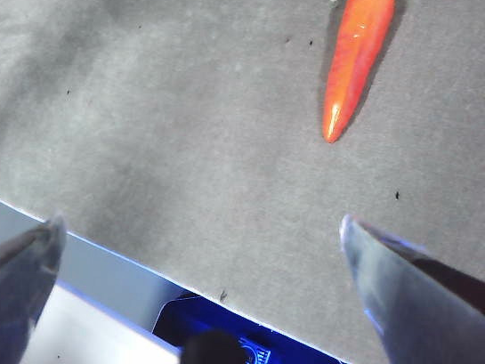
What direction, left or right, puts the gripper in line with the carrot @ (369, 8)?
[A] right [B] left
Answer: [A] right
For pointing straight at the carrot @ (369, 8), is the needed shift up or down in the camera frame?
[A] up [B] down
Answer: [A] up
Need depth of the carrot @ (369, 8) from the camera.
[A] 7.0 centimetres [B] 33.6 centimetres [C] 15.3 centimetres
Answer: [B] 33.6 centimetres
